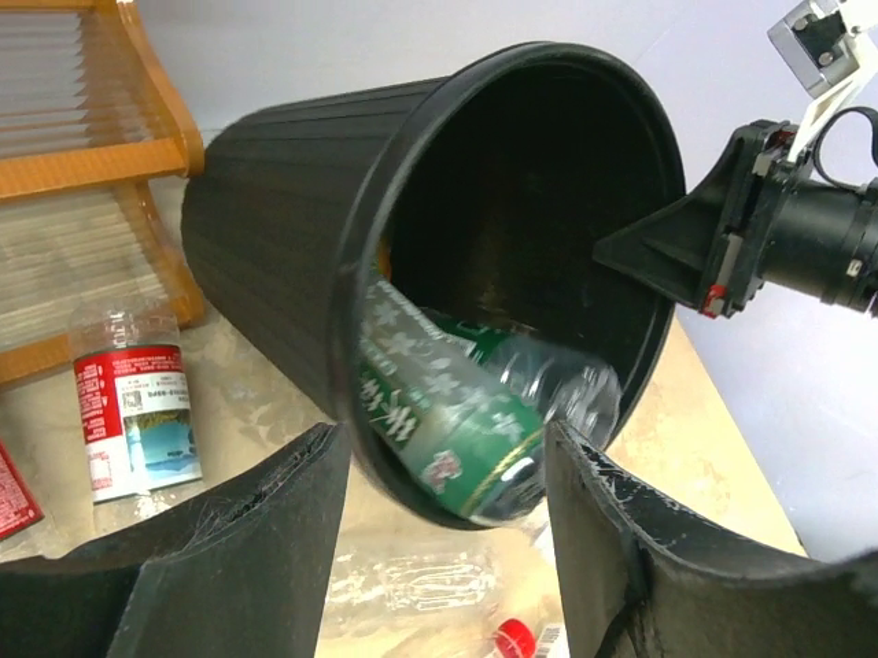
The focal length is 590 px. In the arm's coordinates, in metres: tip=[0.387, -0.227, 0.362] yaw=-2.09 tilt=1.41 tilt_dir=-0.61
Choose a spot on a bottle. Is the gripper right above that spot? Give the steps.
Bottle: at (125, 329)
Where the gripper would land: (220, 597)
Error right in the picture ≈ -0.101 m
Error up in the picture ≈ 0.138 m
Picture right, in the arm's axes = (cos(yaw), sin(yaw)) = (cos(-2.09), sin(-2.09)) = (-0.496, -0.868)
Picture up, in the arm's axes = (-sin(yaw), cos(yaw)) = (0.868, -0.496)
Move = error right × picture right + error up × picture up = -0.101 × (-0.496, -0.868) + 0.138 × (0.868, -0.496) = (0.170, 0.019) m
New position = tip + move = (0.387, -0.227) + (0.170, 0.019) = (0.557, -0.208) m
Distance to move = √(0.170² + 0.019²) = 0.171 m
Lined up (within 0.02 m)? 0.171 ≥ 0.02, so no
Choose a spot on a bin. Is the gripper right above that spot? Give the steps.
Bin: at (497, 163)
Where the gripper would land: (220, 597)
Error right in the picture ≈ 0.084 m
Error up in the picture ≈ 0.242 m
Picture right, in the arm's axes = (cos(yaw), sin(yaw)) = (cos(-2.09), sin(-2.09)) = (-0.496, -0.868)
Picture up, in the arm's axes = (-sin(yaw), cos(yaw)) = (0.868, -0.496)
Move = error right × picture right + error up × picture up = 0.084 × (-0.496, -0.868) + 0.242 × (0.868, -0.496) = (0.168, -0.193) m
New position = tip + move = (0.387, -0.227) + (0.168, -0.193) = (0.555, -0.420) m
Distance to move = √(0.168² + (-0.193)²) = 0.256 m
Lined up (within 0.02 m)? 0.256 ≥ 0.02, so no
